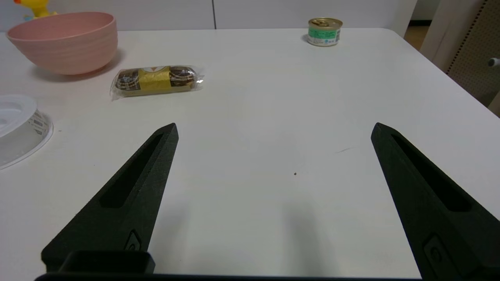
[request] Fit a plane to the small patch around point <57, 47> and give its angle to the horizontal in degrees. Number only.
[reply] 76
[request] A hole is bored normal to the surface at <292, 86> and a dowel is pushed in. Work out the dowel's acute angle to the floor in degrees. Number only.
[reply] 90
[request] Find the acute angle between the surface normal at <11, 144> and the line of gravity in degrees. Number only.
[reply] 88
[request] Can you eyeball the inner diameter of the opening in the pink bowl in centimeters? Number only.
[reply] 13.7
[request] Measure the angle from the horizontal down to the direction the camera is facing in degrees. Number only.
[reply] 41
